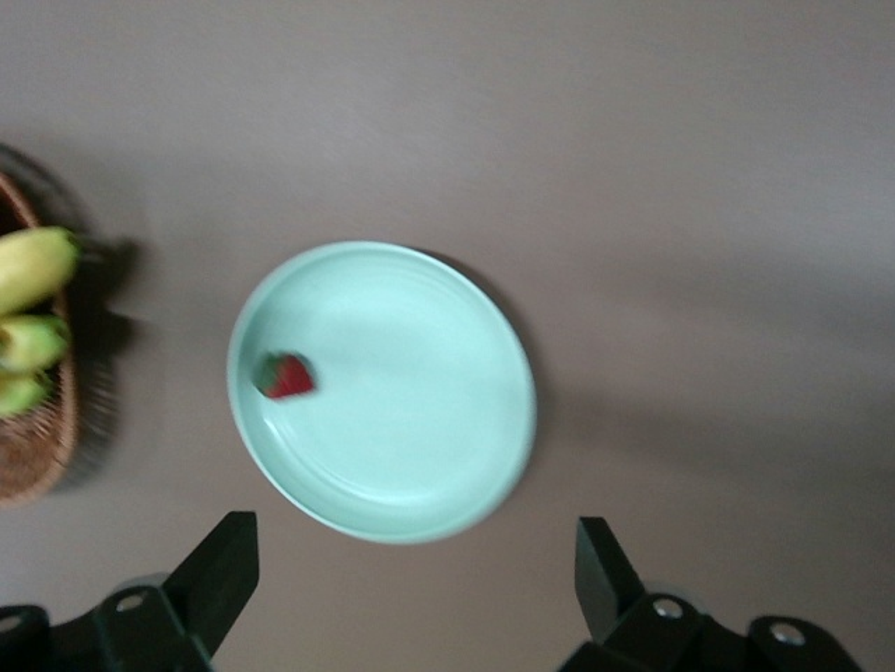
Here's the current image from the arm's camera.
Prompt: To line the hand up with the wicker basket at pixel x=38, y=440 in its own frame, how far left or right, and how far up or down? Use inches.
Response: left: 12.5 and down: 1.5

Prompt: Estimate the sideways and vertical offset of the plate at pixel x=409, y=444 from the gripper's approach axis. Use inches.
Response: left: 0.7 and down: 1.0

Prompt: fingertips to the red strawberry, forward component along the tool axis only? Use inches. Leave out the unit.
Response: 7.3

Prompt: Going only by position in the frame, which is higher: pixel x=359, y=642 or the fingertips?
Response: the fingertips

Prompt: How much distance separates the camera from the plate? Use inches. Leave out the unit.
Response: 14.4

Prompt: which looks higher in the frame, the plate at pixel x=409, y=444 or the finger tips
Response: the plate at pixel x=409, y=444

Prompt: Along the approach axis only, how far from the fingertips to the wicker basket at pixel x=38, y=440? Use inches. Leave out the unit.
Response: 10.1

